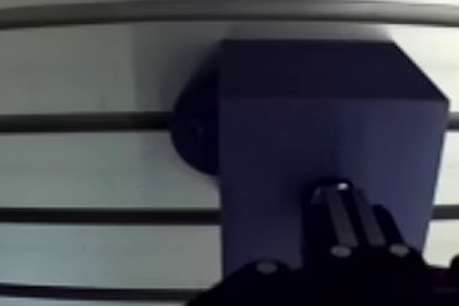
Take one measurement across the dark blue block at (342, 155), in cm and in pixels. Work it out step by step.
Actual size ≈ 7.2 cm
Endpoints: (221, 157), (440, 154)
Apparent size = √((440 − 221)² + (157 − 154)²) = 219 px
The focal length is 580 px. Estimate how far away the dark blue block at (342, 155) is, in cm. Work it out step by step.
Distance = focal length × actual size ÷ apparent size = 580 × 7.2 ÷ 219 = 19.1 cm
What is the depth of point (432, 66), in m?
0.24
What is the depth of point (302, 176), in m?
0.18
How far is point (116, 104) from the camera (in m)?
0.25
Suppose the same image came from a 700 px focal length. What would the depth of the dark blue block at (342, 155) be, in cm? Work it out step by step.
Distance = focal length × actual size ÷ apparent size = 700 × 7.2 ÷ 219 = 23.0 cm
